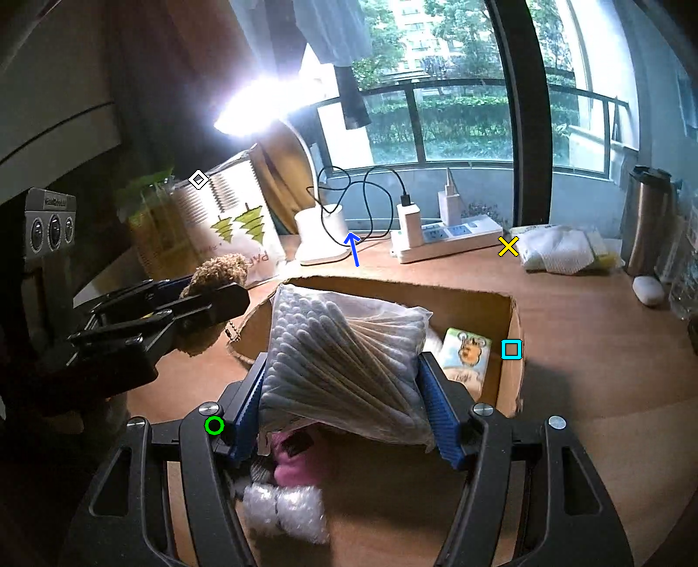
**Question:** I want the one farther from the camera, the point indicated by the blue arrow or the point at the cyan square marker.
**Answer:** The point indicated by the blue arrow.

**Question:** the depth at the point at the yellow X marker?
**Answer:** 39.2 centimetres.

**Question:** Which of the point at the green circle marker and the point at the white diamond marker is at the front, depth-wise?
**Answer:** The point at the green circle marker.

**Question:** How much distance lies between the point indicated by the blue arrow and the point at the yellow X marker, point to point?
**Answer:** 29.5 centimetres.

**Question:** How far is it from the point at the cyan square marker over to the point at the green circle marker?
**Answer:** 23.1 centimetres.

